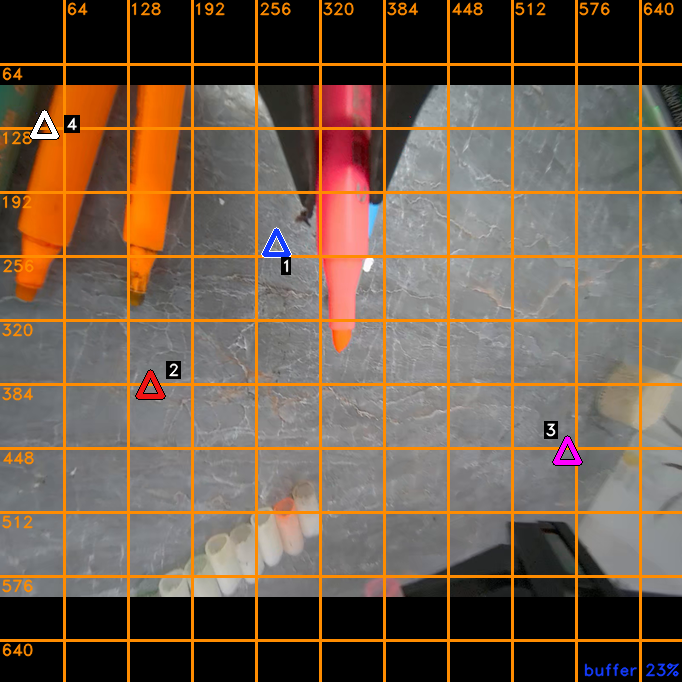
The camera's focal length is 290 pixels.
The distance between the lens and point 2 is 0.15m.
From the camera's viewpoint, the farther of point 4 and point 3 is point 3.
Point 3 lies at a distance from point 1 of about 0.38m.
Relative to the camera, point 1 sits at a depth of 0.16m.
